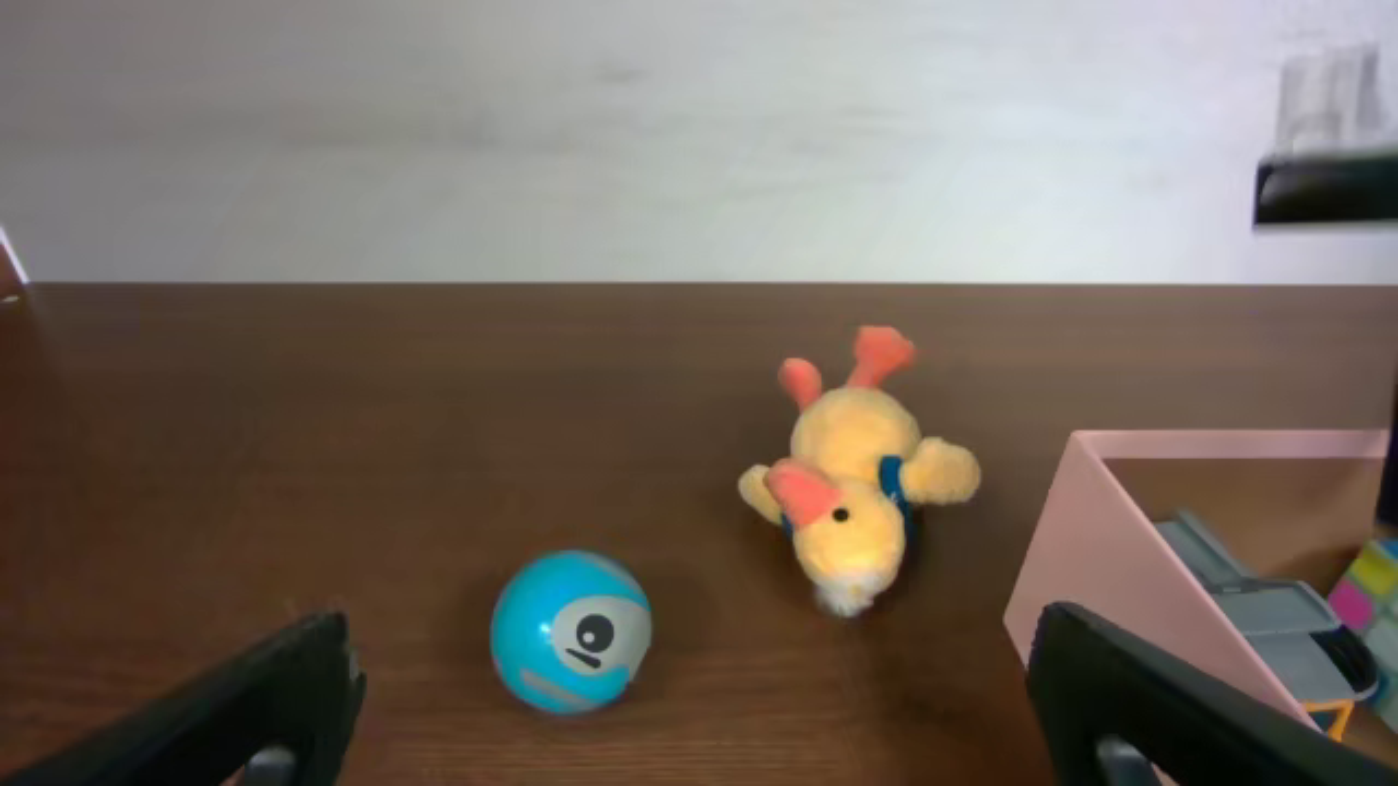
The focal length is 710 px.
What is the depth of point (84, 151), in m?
0.559
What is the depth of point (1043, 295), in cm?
61.8
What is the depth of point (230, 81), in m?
0.536
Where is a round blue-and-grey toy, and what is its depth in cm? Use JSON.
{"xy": [571, 623], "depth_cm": 24.3}
